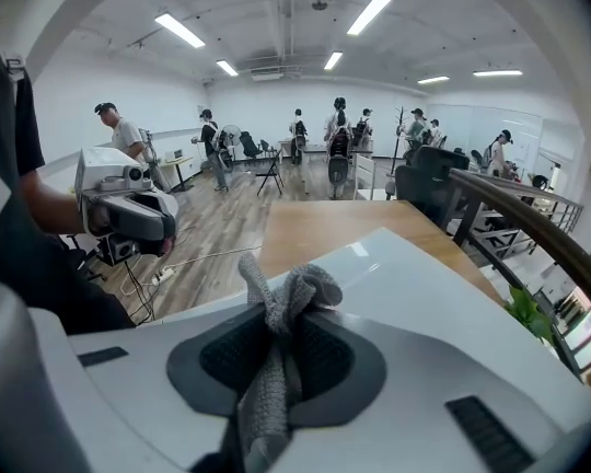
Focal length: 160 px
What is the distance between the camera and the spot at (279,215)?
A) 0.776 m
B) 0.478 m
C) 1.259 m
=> A
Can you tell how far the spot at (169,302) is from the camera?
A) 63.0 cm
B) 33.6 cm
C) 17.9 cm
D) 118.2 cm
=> D
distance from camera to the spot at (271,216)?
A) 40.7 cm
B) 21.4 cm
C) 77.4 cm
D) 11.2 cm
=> C
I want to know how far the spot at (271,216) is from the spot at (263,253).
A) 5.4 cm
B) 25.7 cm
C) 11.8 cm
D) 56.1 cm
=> B
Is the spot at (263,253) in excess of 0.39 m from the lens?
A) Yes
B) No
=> A
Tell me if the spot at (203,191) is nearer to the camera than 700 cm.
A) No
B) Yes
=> B
